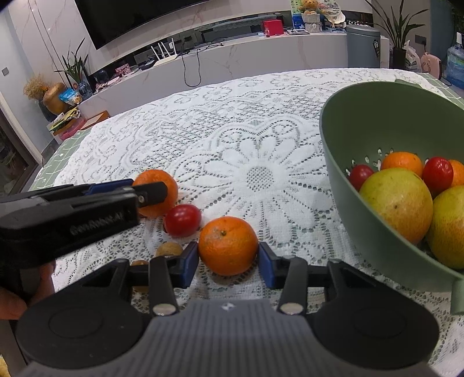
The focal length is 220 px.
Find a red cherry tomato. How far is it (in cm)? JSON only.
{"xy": [182, 219], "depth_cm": 18.6}
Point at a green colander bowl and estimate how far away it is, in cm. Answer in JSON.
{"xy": [362, 122], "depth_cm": 17.5}
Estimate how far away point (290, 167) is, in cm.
22.4
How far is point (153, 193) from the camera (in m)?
0.165
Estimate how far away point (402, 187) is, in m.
0.107
